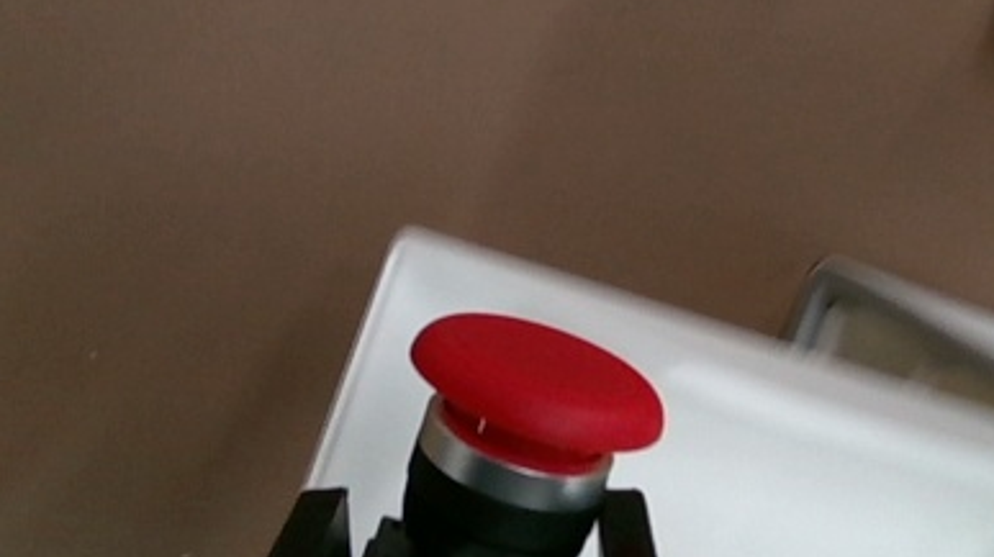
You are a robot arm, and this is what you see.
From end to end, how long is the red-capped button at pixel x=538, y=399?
0.038 m.
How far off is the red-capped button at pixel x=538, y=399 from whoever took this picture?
0.140 m.
